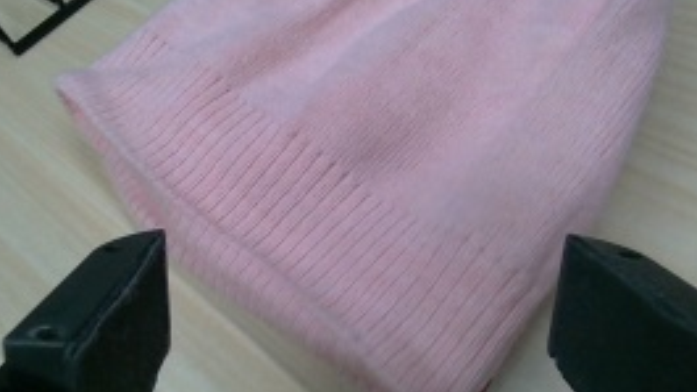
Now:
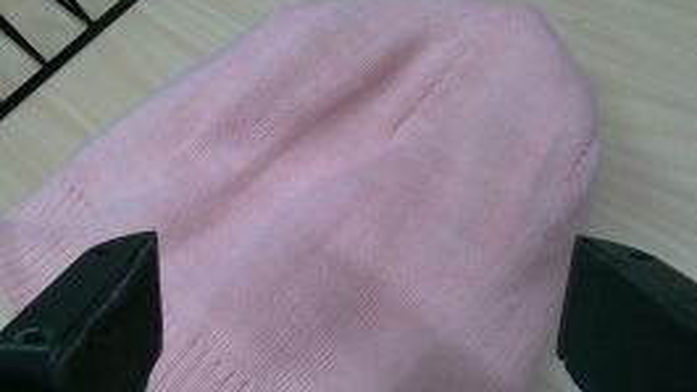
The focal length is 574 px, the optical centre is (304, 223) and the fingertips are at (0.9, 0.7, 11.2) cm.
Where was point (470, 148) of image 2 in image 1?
out of view
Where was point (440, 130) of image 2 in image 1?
out of view
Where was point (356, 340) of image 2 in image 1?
[452, 130]
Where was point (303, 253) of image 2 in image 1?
[399, 52]
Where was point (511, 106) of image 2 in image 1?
out of view
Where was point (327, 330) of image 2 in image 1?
[424, 120]
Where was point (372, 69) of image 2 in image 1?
out of view
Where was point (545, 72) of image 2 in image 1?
out of view
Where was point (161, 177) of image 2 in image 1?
[247, 13]
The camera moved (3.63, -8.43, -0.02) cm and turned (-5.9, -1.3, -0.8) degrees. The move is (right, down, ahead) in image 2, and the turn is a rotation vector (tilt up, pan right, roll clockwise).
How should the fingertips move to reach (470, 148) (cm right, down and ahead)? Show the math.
In image 1: out of view, so can't triangulate
Depth by eye ≈ 18.4 cm
Right of the camera = (x - centre x) · depth / focal length = (470 - 304) · 18.4 / 574 = 5.3 cm
Down from the camera = (y - centre y) · depth / focal length = (148 - 223) · 18.4 / 574 = -2.4 cm
From the fingertips = (right, down, depth) - fingertips = (5.3, -2.4, 18.4) - (0.9, 0.7, 11.2) = (4.4, -3.1, 7.2) cm
Between the fingers? no
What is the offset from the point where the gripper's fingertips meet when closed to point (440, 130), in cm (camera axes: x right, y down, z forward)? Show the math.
In image 1: out of view, so can't triangulate
Depth by eye ≈ 19.2 cm
Right of the camera = (x - centre x) · depth / focal length = (440 - 304) · 19.2 / 574 = 4.5 cm
Down from the camera = (y - centre y) · depth / focal length = (130 - 223) · 19.2 / 574 = -3.1 cm
From the fingertips = (right, down, depth) - fingertips = (4.5, -3.1, 19.2) - (0.9, 0.7, 11.2) = (3.6, -3.8, 8.0) cm
Between the fingers? no
